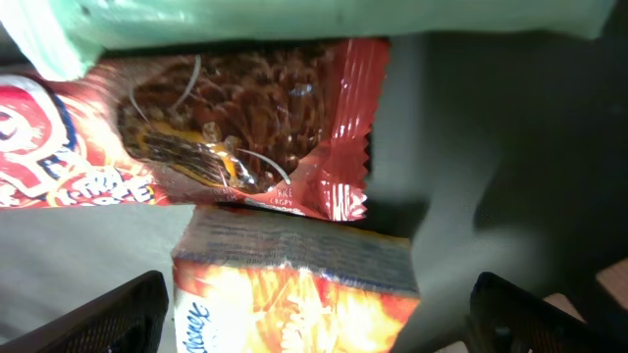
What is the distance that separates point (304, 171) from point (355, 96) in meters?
0.024

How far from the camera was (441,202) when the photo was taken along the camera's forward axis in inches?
3.88

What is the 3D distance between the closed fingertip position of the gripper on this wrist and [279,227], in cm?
2.1

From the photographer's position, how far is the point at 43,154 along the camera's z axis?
0.082m

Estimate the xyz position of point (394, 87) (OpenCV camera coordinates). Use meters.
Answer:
(0.020, -0.023, 0.081)

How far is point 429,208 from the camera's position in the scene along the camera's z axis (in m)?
0.100

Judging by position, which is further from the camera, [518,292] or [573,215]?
[573,215]

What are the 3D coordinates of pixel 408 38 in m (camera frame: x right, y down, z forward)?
(0.022, -0.033, 0.075)

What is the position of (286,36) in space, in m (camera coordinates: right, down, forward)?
(-0.007, -0.031, 0.071)

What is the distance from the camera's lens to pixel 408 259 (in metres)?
0.099

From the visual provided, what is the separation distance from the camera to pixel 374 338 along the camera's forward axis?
0.309ft

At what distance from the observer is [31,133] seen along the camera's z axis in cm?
7.9

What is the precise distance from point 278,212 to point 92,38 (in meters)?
0.064

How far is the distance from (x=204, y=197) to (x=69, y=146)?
0.036 m

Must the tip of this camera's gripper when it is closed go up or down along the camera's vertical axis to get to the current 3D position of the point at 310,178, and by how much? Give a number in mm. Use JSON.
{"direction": "up", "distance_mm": 33}

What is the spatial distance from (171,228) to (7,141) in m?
0.051

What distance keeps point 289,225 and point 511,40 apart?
76mm

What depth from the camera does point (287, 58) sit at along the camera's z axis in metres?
0.075

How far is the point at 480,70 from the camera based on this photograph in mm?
78

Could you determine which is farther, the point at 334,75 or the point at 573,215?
the point at 573,215

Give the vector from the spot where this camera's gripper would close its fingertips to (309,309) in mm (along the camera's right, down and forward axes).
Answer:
(-1, 4, -5)

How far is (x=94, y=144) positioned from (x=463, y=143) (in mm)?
98

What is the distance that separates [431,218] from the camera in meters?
0.102

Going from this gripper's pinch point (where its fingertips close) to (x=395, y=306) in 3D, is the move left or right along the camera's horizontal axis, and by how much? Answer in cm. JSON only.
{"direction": "right", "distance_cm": 2.3}
